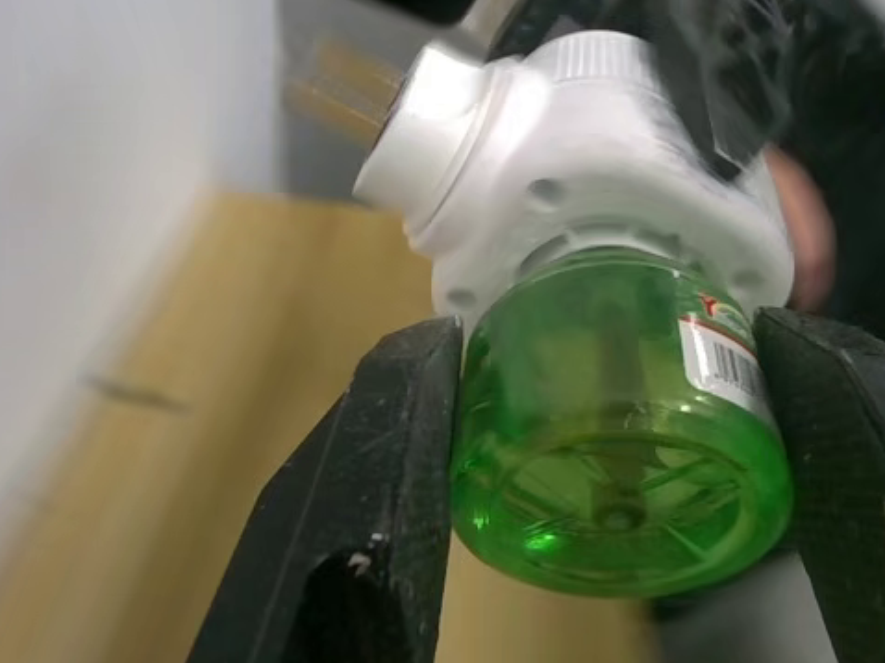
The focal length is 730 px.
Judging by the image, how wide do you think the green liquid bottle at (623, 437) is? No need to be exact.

about 4 centimeters

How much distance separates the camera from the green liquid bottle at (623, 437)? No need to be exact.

about 8 centimeters

